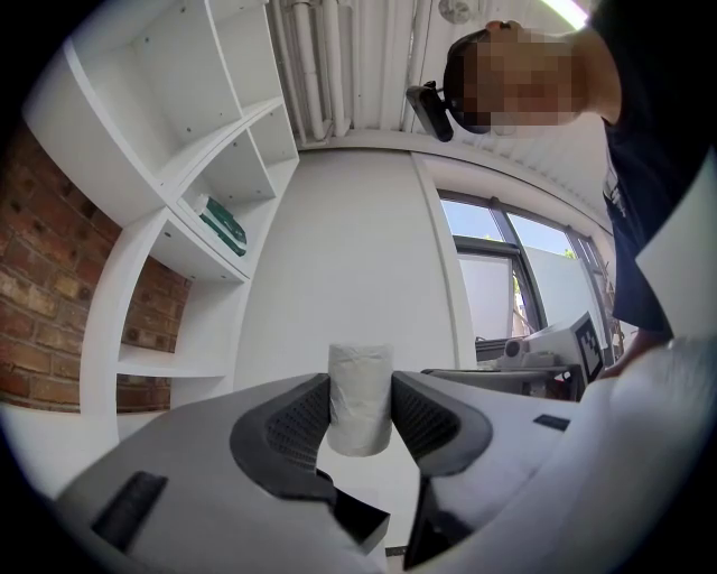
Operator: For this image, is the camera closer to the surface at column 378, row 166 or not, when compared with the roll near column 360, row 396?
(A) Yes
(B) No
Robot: B
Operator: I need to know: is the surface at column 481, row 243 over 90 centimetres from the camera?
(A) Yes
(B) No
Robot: A
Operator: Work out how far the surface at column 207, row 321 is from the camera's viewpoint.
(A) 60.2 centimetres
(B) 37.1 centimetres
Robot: B
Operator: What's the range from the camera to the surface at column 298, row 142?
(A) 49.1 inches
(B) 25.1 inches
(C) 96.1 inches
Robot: A
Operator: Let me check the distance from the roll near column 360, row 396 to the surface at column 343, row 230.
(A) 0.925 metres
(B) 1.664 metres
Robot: A
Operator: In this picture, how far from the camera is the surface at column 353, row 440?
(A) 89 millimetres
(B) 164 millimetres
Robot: A
